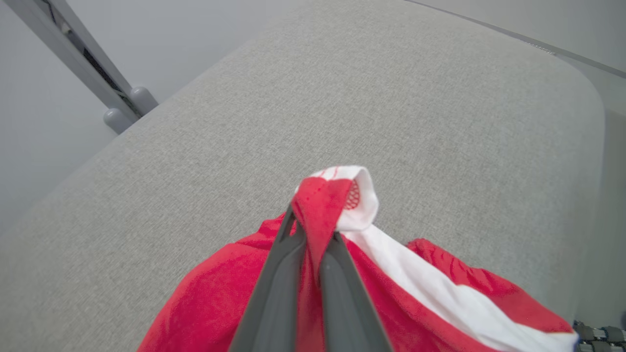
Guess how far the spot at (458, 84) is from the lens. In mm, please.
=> I'd estimate 286 mm.
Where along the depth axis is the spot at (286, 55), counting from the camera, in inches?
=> Roughly 13.2 in from the viewpoint.
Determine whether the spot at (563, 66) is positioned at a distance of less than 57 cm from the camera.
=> yes
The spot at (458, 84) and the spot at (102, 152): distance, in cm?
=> Around 42.8 cm, point to point.
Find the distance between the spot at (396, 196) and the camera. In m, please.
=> 0.212 m or so.
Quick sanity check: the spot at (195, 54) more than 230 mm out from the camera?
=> yes
